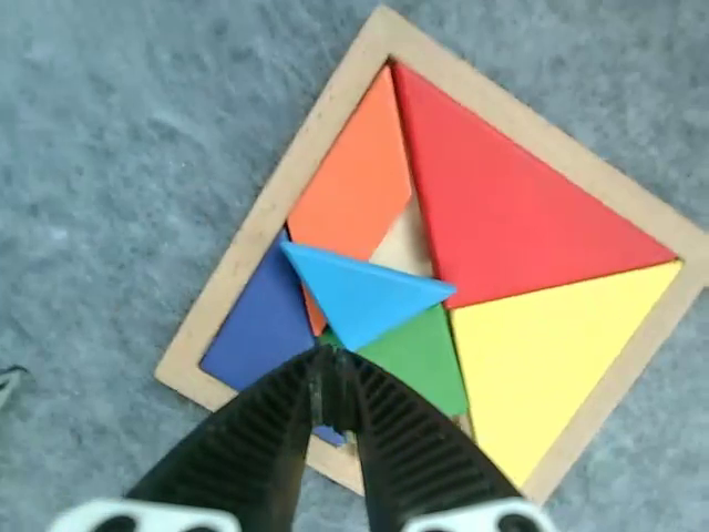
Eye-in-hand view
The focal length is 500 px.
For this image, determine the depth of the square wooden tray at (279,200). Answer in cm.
14.0

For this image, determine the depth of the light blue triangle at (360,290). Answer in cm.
14.0

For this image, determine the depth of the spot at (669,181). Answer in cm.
14.9

